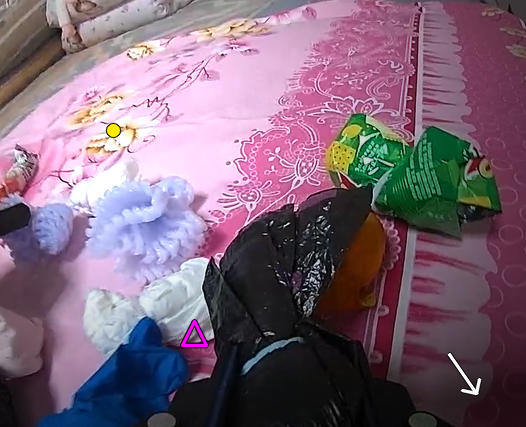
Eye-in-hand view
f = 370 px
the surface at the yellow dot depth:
16in.
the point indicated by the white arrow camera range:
5in.
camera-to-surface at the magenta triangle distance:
7in.
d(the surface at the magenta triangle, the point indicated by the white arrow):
5in.
